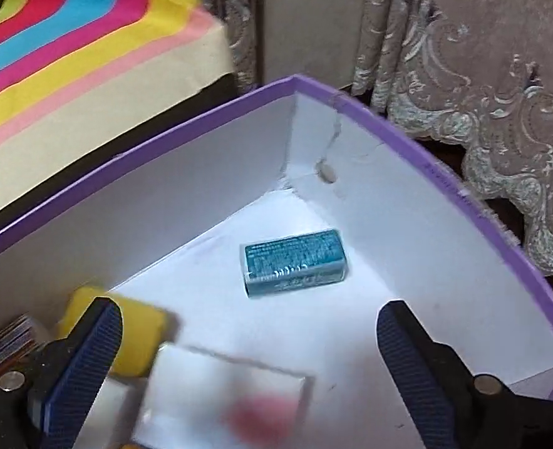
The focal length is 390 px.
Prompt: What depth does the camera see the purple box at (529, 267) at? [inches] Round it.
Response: 7 inches

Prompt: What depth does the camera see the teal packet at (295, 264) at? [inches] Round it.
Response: 10 inches

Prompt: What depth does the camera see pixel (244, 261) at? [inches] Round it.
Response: 10 inches

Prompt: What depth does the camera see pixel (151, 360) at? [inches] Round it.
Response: 9 inches

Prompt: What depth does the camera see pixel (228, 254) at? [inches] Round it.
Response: 12 inches

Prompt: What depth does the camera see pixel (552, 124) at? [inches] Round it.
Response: 24 inches

